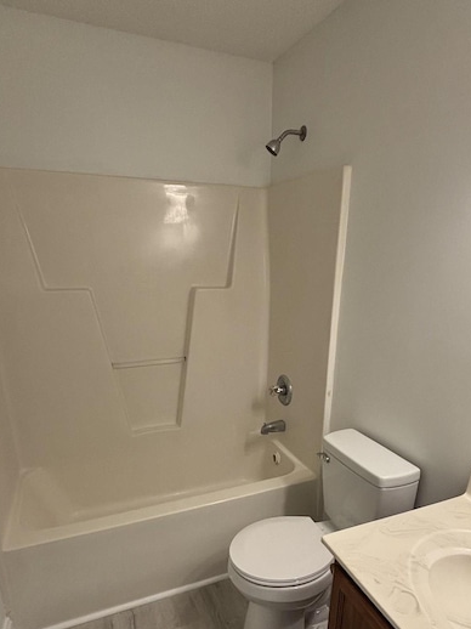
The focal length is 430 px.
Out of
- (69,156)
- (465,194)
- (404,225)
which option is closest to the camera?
(465,194)

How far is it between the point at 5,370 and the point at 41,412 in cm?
26

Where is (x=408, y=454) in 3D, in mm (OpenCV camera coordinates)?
(623, 505, 1453)

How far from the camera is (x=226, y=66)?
235 centimetres

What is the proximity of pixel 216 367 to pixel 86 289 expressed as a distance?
0.78 metres

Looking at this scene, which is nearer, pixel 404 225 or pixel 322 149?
pixel 404 225

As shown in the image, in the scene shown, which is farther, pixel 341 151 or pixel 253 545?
pixel 341 151

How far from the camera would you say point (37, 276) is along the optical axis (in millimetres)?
2143

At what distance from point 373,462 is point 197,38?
78.0 inches

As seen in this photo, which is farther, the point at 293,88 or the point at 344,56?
the point at 293,88

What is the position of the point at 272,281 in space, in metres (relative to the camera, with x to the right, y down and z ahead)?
(0.21, -0.16, 2.47)

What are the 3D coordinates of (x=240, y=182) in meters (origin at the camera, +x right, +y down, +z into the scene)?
(0.04, -0.67, 2.48)

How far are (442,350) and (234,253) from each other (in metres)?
1.38

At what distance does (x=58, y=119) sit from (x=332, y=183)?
1.23 meters

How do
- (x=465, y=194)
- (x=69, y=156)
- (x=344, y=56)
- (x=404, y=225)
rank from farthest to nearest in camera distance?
(x=69, y=156) > (x=344, y=56) > (x=404, y=225) > (x=465, y=194)

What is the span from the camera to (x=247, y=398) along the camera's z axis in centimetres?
253

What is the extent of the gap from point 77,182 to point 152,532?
1.61 m

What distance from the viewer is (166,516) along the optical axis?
1709 millimetres

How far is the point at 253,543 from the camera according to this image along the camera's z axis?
1.47m

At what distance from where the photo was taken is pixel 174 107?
90.7 inches

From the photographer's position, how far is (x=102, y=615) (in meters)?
1.68

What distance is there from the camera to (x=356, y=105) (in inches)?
68.9

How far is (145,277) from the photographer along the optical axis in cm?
233
